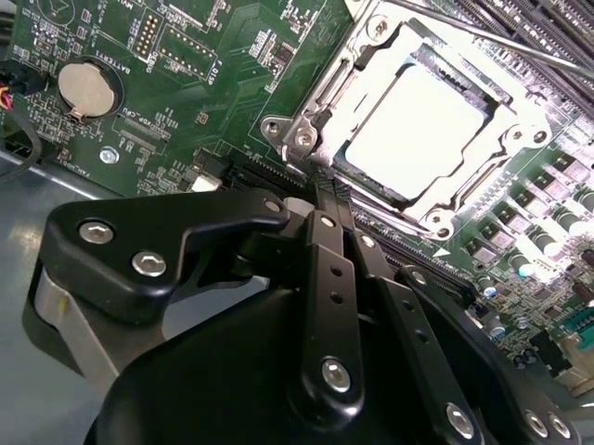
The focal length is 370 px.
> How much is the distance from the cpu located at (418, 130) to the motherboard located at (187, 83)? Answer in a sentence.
From the cpu located at (418, 130) to the motherboard located at (187, 83) it is 8.9 cm.
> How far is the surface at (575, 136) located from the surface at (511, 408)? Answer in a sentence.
The direct distance between the surface at (575, 136) and the surface at (511, 408) works out to 12.5 cm.
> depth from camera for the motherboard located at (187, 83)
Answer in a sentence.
Judging by eye, the motherboard located at (187, 83) is 13.9 cm from the camera.
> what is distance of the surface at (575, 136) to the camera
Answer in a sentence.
In this image, the depth of the surface at (575, 136) is roughly 14.9 cm.
